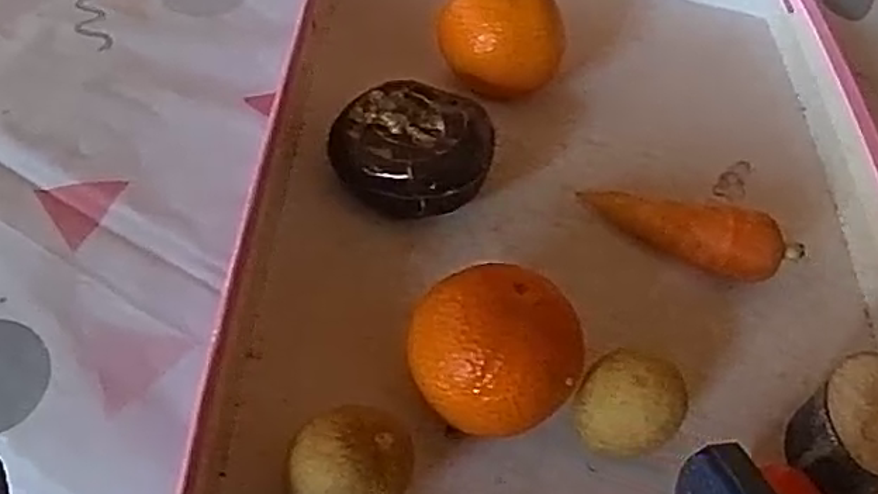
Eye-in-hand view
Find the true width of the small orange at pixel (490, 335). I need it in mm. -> 37 mm wide.
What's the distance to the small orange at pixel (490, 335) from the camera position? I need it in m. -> Looks like 0.175 m.
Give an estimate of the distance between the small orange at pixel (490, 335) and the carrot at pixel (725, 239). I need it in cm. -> Looks like 9.1 cm.
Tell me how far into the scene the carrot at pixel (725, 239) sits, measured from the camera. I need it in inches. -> It's roughly 8.8 in from the lens.
